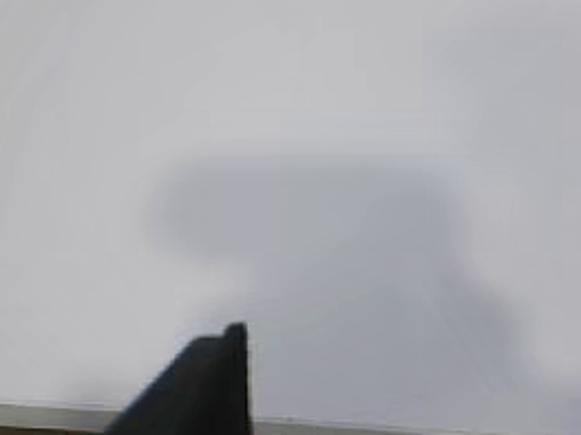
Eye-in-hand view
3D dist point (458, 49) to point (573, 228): 8.9 cm
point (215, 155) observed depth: 38.7 cm
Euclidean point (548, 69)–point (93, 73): 17.1 cm
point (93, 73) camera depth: 40.6 cm
